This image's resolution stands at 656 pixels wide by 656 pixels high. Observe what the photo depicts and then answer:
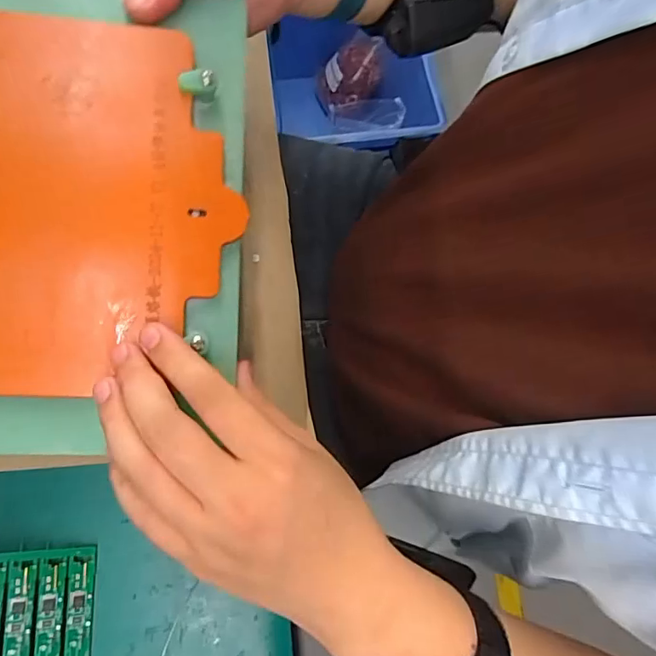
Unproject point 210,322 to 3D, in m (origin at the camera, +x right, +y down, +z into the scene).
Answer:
(-0.066, -0.003, 0.266)

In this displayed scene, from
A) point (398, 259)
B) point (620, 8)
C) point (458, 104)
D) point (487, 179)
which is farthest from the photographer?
point (458, 104)

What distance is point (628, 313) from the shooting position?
215 millimetres

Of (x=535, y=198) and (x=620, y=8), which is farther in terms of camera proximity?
(x=535, y=198)

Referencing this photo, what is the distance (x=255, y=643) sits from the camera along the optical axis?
0.987ft

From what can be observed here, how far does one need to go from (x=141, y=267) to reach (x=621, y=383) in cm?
21.8

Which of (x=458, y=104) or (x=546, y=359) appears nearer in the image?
(x=546, y=359)

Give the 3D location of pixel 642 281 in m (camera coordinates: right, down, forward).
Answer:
(0.115, -0.018, 0.210)

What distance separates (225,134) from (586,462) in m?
0.23

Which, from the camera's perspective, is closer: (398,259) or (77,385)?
(77,385)

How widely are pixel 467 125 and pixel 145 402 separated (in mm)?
250

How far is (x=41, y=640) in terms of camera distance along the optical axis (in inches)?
10.39

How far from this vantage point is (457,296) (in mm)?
300

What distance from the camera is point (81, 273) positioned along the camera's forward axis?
9.34 inches

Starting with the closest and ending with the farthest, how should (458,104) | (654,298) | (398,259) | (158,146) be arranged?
(654,298), (158,146), (398,259), (458,104)

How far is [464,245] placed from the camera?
1.002ft

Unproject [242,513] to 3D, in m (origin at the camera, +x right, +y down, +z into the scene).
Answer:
(-0.038, 0.079, 0.208)

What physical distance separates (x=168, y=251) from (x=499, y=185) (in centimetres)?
18.1

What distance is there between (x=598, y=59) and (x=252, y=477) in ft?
0.75

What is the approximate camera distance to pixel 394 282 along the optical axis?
1.164ft

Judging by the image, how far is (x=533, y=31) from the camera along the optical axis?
0.27m

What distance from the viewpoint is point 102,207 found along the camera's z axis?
24.2 cm

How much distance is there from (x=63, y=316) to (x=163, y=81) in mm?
137
